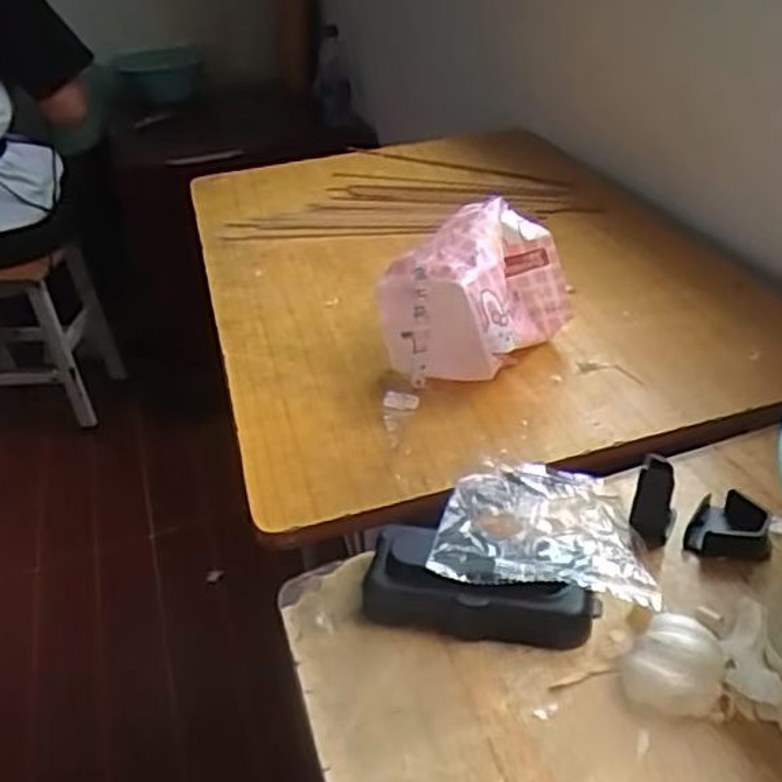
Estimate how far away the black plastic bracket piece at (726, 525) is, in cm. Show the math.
Edges: (684, 530), (769, 530)
Real size ≈ 4.0 cm
Size in the image = 769 - 684 = 85 px
Focal length ≈ 780 px
Distance from the camera = focal length * real size / size in the image = 780 * 4.0 / 85 = 36.7 cm
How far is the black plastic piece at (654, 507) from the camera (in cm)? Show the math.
Edges: (665, 459), (645, 546)
Real size ≈ 4.2 cm
Size in the image = sqrt((665 - 645)^2 + (546 - 459)^2) = 89 px
Distance from the camera = focal length * real size / size in the image = 780 * 4.2 / 89 = 36.8 cm
